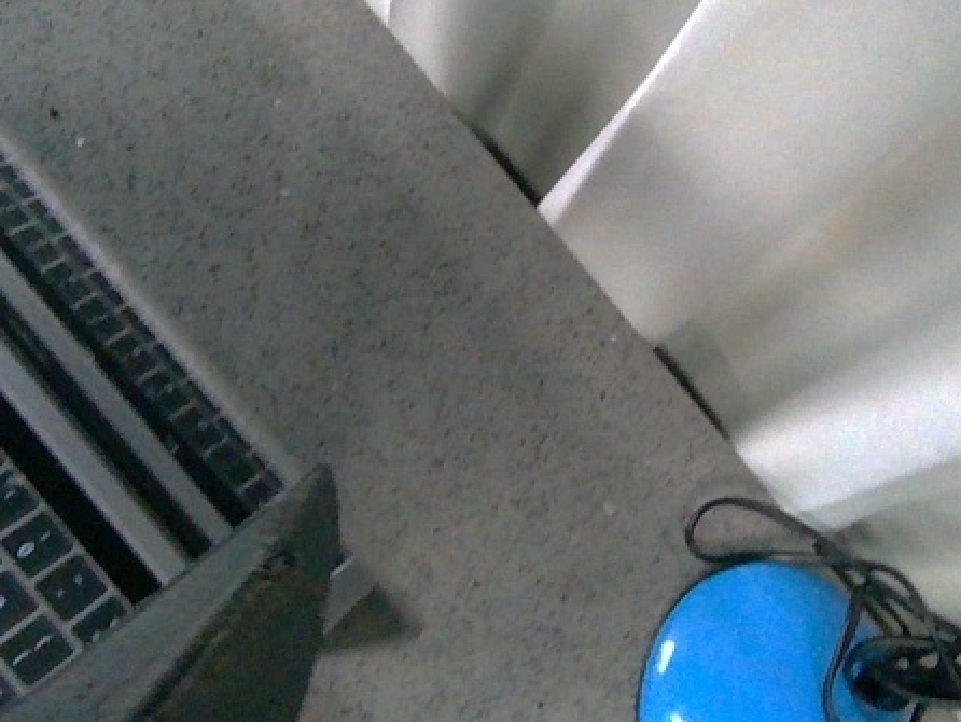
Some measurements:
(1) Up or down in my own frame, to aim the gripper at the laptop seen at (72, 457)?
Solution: down
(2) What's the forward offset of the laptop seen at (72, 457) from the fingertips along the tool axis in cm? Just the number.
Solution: 15.9
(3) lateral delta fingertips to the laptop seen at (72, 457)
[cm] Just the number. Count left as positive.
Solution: +19.0
